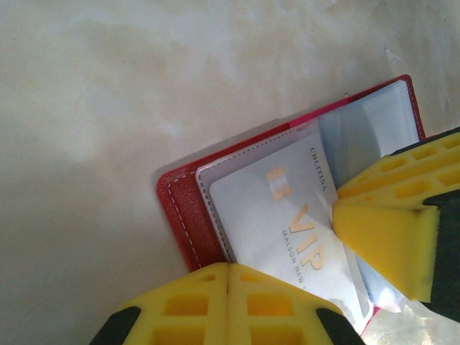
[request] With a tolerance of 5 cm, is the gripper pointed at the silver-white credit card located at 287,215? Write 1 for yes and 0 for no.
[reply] 1
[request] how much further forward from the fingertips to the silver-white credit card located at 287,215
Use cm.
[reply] The gripper's remaining advance to be level with the silver-white credit card located at 287,215 is 1.8 cm.
